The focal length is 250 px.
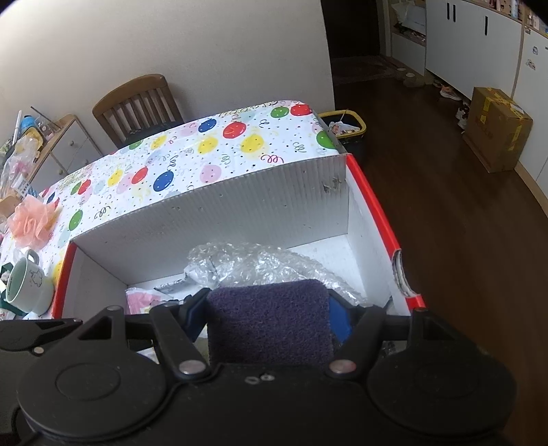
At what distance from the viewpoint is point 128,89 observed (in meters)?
0.892

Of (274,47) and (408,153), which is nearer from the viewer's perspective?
(274,47)

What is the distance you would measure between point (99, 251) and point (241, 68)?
1.055m

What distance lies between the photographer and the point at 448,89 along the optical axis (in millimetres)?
1493

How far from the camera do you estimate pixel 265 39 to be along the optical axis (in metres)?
0.863

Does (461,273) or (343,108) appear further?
(343,108)

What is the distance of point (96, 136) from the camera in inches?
41.98

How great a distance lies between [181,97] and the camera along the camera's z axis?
3.360ft

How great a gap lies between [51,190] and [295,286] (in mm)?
790

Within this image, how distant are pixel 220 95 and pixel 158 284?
105.6 cm

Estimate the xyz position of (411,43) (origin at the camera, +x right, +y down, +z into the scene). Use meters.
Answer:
(1.337, -1.777, 1.607)

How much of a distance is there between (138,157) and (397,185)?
1.185 metres

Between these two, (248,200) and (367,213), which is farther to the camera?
(248,200)

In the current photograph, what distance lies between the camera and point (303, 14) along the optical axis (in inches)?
30.51

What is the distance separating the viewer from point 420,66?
166.1cm

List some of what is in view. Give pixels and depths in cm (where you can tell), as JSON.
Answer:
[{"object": "pink mesh puff", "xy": [33, 221]}, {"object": "sponge", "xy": [269, 323], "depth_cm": 11.3}, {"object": "pale green mug", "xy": [29, 290]}, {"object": "balloon-print tablecloth", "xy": [212, 144], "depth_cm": 41.3}]

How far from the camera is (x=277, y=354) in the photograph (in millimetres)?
110

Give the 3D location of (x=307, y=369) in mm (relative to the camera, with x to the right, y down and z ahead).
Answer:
(10, 34, 58)
